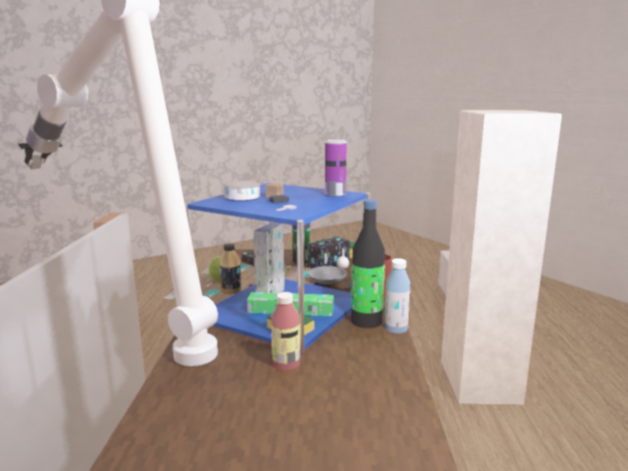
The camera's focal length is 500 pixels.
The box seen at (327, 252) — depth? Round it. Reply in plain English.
The range from the camera to the box seen at (327, 252) is 1.6 m.
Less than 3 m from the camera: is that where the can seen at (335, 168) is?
Yes.
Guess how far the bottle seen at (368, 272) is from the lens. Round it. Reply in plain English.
In camera coordinates, the bottle seen at (368, 272) has a depth of 1.2 m.
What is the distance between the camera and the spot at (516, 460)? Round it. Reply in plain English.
The spot at (516, 460) is at a depth of 2.0 m.
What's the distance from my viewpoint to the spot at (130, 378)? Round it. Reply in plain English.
The camera is separated from the spot at (130, 378) by 1.8 m.
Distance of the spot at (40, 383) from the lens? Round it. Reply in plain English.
Looking through the camera, the spot at (40, 383) is about 1.2 m away.
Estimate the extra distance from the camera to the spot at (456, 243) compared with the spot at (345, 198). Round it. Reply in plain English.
Along the viewing axis, the spot at (456, 243) lies beyond the spot at (345, 198) by 1.2 m.
